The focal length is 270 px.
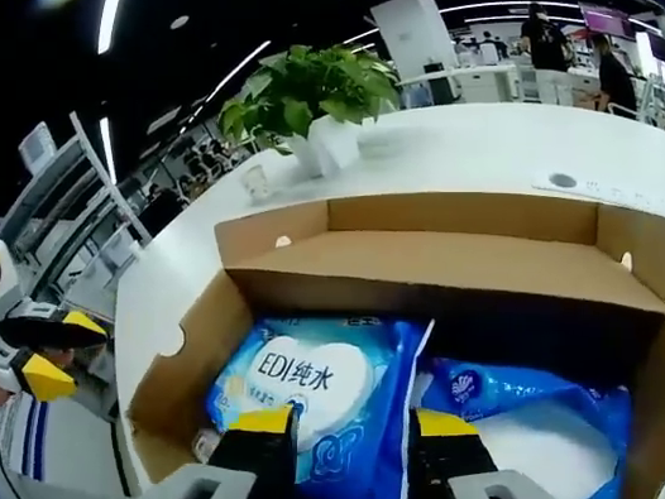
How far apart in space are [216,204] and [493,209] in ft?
3.194

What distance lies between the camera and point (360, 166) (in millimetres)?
574

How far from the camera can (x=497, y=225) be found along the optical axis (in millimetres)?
222

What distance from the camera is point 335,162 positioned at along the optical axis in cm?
56.3

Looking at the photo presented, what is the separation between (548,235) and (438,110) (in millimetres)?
797

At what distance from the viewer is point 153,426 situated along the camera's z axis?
147 millimetres

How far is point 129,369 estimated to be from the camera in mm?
364

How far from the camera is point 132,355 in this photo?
0.398 meters

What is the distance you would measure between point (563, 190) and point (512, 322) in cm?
28.6

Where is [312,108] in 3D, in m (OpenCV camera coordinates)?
(-0.040, -0.268, 0.453)

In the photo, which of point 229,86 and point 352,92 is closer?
point 352,92

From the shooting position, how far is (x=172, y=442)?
0.153 meters

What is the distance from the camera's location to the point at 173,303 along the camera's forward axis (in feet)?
1.511

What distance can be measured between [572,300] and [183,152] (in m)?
6.503

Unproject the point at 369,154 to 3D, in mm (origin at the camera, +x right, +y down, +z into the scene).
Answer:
(87, -233, 619)

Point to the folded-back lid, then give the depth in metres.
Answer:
[443,217], 0.255 metres

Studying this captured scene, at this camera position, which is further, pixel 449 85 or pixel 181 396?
pixel 449 85

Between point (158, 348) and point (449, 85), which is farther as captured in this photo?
point (449, 85)

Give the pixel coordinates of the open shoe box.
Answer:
[454,269]

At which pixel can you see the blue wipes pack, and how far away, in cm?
(316, 394), 13.5 cm
